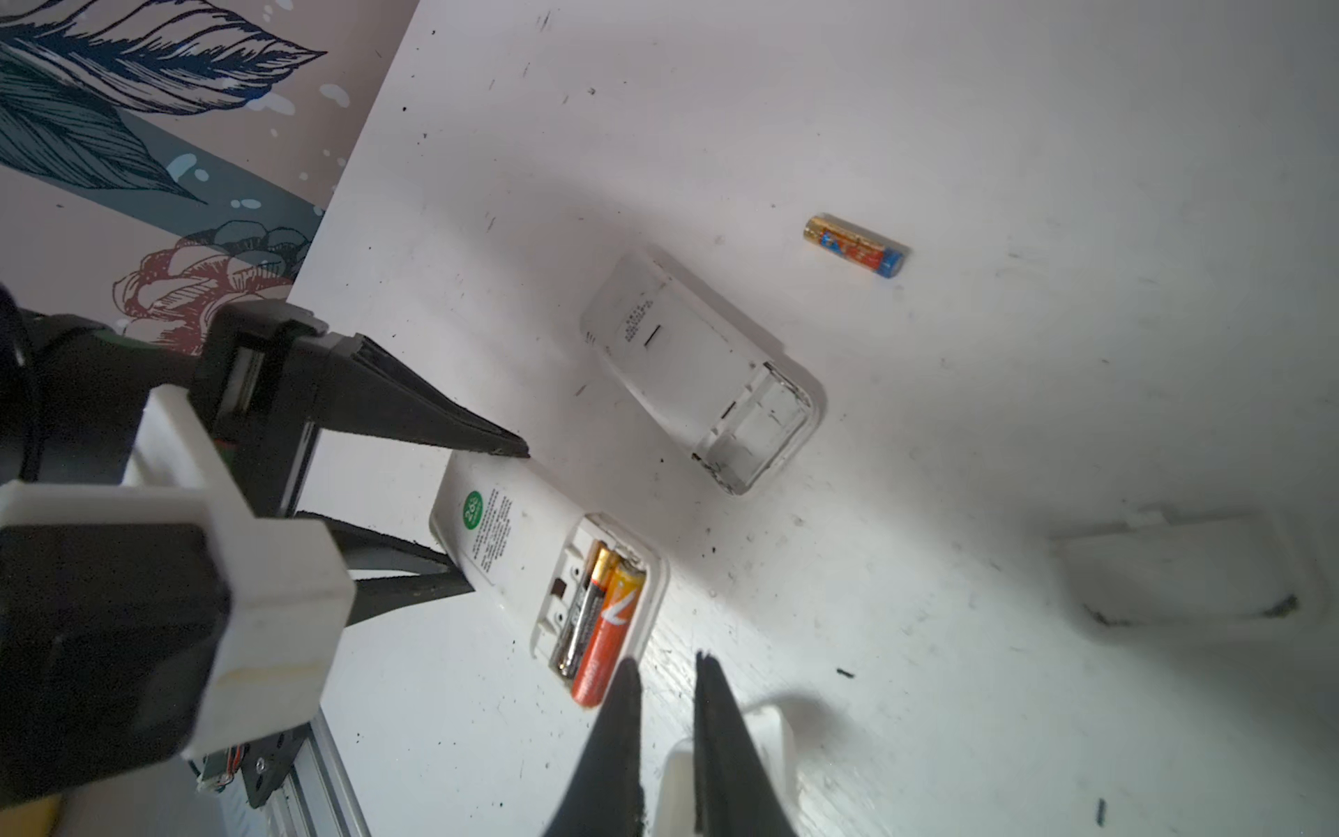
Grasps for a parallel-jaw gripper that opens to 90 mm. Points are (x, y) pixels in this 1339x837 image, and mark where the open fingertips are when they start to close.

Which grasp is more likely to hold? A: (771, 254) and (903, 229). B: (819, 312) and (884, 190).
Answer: B

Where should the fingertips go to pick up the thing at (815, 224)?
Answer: [[830, 286], [874, 217]]

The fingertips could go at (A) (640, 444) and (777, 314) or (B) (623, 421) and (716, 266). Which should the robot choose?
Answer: B

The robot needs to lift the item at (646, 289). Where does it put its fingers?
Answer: [[634, 418], [728, 292]]

